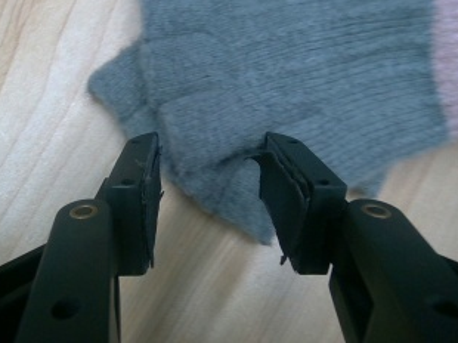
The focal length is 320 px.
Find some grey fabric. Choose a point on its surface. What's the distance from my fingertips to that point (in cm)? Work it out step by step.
Where the fingertips would meet: at (204, 151), depth: about 10.8 cm
Grey fabric: at (291, 70), depth: about 11.1 cm
Ahead = object depth - fingertip depth = 11.1 - 10.8 = 0.3 cm
Right of the fingertips: about 3.0 cm
Down from the fingertips: about -2.8 cm
Straight-line distance = sqrt(ahead^2 + right^2 + down^2) = sqrt(0.3^2 + 3.0^2 + (-2.8)^2) = 4.1 cm
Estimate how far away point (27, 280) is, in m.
0.067
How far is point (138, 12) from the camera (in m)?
0.137
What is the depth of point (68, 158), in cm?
12.5
